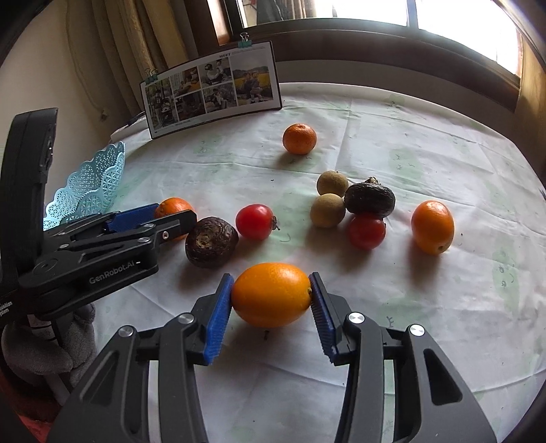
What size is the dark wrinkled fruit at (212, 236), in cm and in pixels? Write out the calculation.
Actual size ≈ 4.0 cm
Opposite edges: (198, 266), (222, 219)
Size in the image = sqrt((222 - 198)^2 + (266 - 219)^2) = 53 px
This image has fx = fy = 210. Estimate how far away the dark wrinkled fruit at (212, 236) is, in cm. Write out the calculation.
Depth = focal length * actual size / size in the image = 210 * 4.0 / 53 = 15.8 cm
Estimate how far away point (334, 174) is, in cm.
16.9
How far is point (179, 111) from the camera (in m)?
0.358
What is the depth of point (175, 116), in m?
0.365
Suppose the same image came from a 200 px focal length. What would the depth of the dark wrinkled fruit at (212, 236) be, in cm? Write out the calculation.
Depth = focal length * actual size / size in the image = 200 * 4.0 / 53 = 15.1 cm
